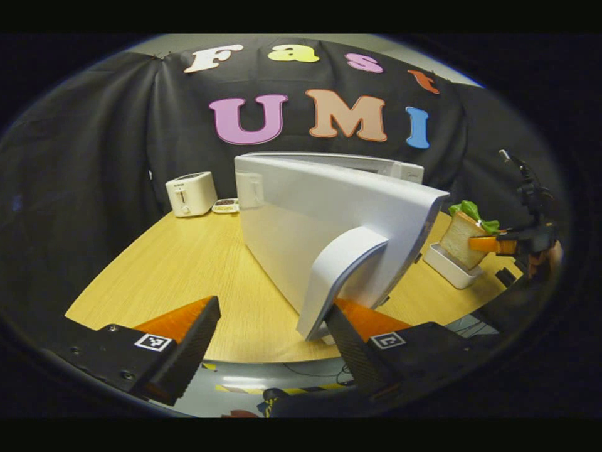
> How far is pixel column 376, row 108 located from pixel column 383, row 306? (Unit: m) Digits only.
0.813
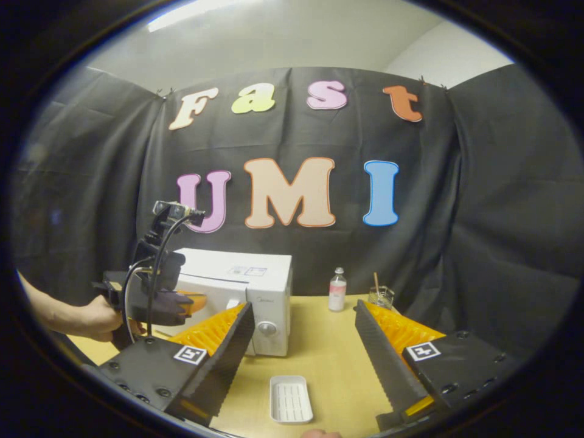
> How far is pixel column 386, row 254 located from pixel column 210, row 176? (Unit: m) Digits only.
0.874
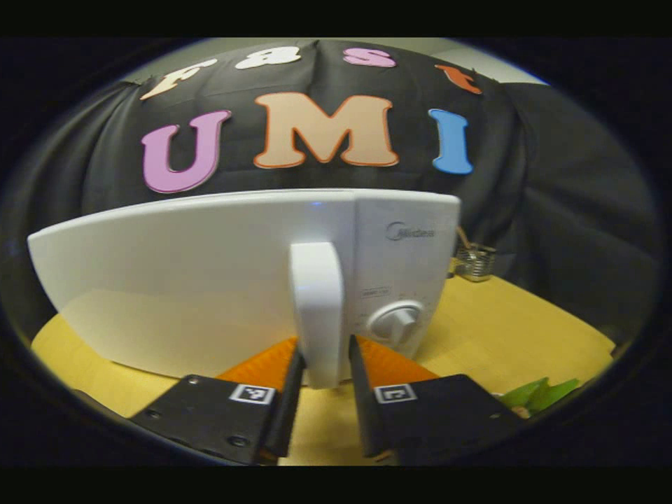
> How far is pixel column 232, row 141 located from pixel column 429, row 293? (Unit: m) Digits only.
0.537
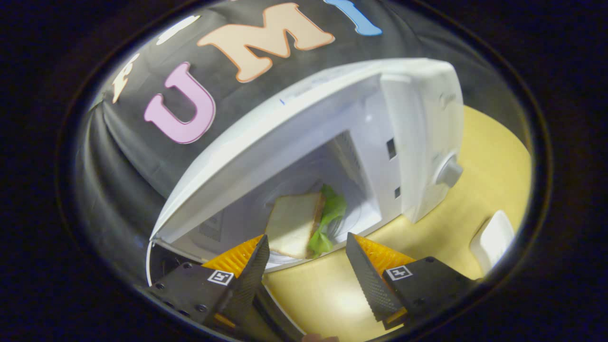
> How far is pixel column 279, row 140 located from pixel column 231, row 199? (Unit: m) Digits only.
0.060
